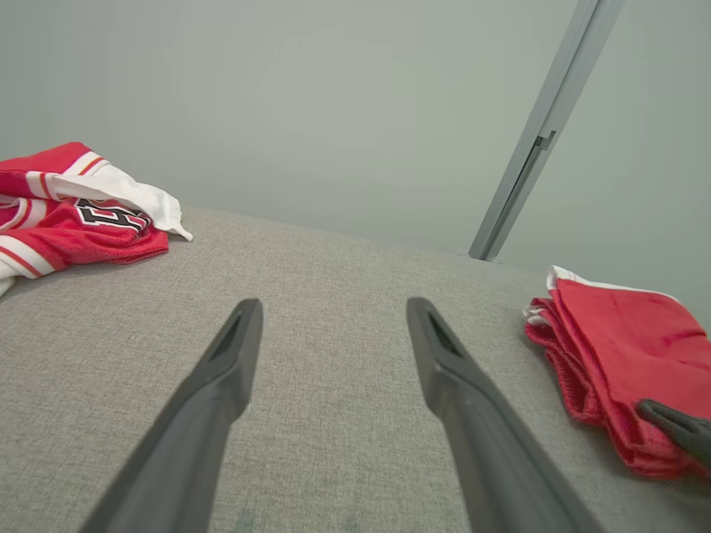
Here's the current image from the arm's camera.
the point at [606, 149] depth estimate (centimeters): 67.9
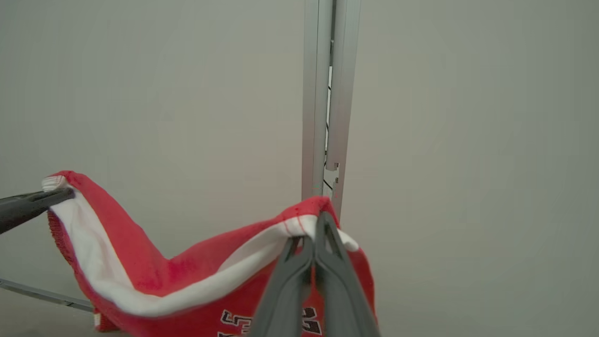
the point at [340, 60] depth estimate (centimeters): 38.9
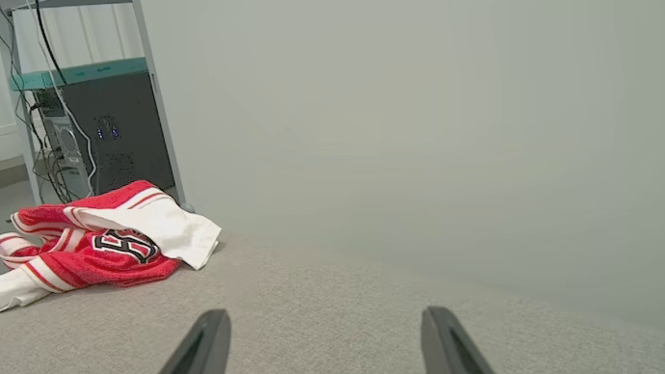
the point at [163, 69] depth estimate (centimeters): 96.5
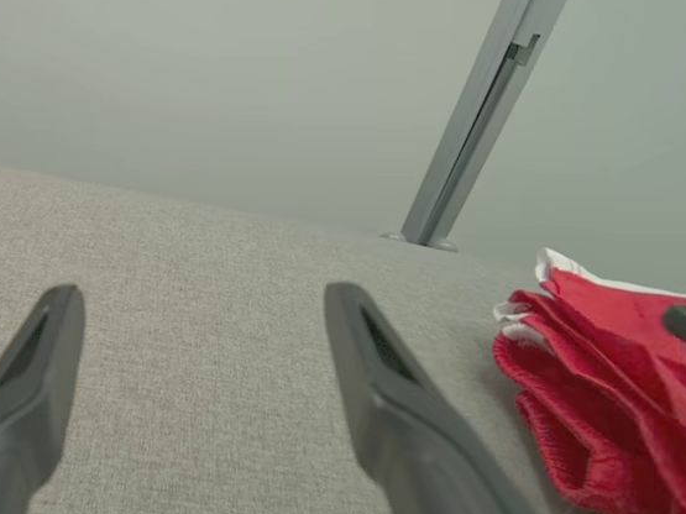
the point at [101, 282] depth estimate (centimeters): 30.2
